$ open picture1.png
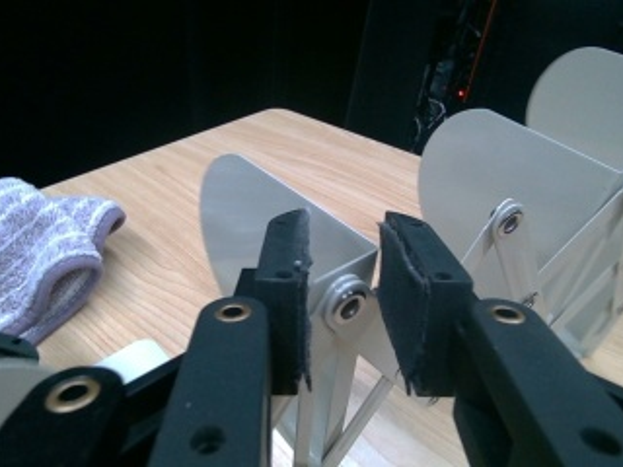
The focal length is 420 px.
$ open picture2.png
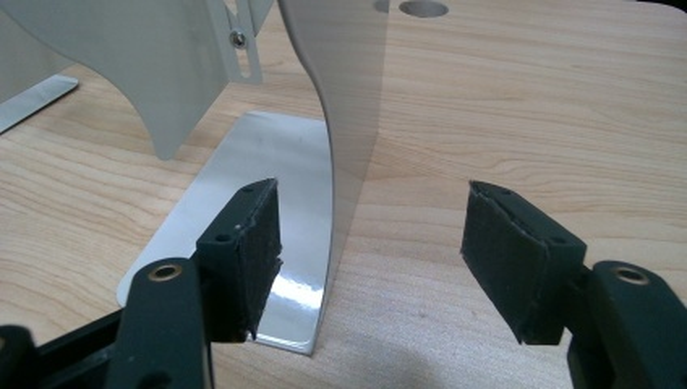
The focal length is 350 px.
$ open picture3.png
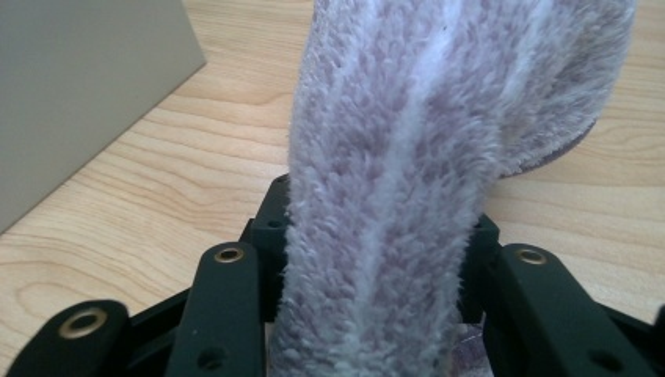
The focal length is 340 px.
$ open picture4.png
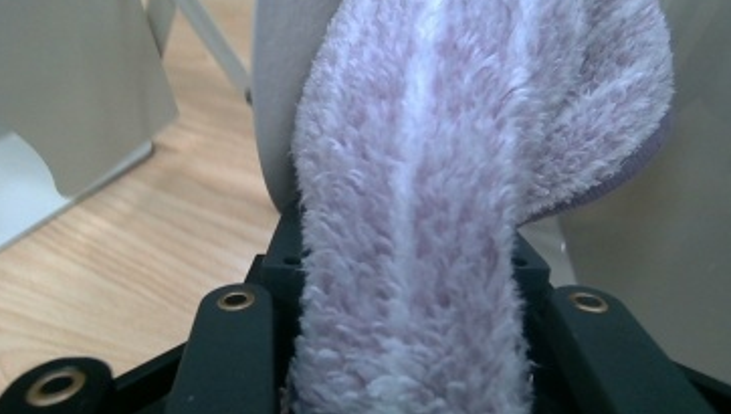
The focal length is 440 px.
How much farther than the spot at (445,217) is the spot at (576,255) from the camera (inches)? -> 5.6
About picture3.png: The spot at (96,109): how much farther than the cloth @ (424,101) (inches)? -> 3.9
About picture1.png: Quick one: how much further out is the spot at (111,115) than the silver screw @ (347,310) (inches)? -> 38.8
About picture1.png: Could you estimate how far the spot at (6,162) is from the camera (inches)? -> 36.5
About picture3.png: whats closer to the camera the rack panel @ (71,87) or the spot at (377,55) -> spot at (377,55)
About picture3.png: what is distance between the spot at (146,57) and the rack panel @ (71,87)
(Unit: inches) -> 1.4
